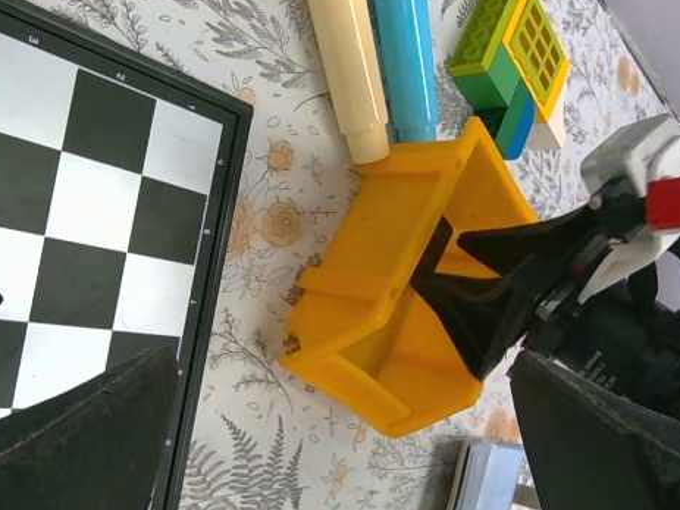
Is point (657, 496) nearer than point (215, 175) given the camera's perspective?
Yes

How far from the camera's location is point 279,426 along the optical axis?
0.358m

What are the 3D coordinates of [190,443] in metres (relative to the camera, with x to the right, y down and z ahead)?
(-0.077, 0.096, 0.290)

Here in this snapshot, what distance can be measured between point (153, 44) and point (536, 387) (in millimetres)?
245

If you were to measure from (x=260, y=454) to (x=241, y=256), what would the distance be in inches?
4.89

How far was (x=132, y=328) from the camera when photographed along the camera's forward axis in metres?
0.265

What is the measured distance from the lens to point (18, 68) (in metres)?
0.227

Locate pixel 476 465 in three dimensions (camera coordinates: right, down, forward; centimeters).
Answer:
(11.9, 18.3, 48.9)

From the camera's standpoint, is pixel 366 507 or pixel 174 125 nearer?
pixel 174 125

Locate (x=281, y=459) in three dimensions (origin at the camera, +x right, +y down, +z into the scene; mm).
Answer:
(-38, 131, 361)

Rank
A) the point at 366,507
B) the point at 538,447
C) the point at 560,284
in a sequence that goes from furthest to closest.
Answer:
the point at 366,507 > the point at 560,284 > the point at 538,447

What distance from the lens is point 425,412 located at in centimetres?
37.6

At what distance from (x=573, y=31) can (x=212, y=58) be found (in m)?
0.432

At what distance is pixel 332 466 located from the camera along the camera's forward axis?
0.394 meters

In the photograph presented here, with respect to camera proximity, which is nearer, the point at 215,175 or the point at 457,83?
the point at 215,175

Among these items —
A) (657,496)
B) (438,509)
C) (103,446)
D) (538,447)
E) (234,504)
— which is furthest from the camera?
(438,509)

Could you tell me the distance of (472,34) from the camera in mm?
452

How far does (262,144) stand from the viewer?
13.17 inches

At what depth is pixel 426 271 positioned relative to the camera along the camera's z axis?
0.435 meters

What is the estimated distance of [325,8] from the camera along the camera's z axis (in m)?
0.332

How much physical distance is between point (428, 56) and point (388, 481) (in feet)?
1.021

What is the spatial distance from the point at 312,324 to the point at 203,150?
11.6cm

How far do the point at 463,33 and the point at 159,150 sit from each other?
0.954 feet
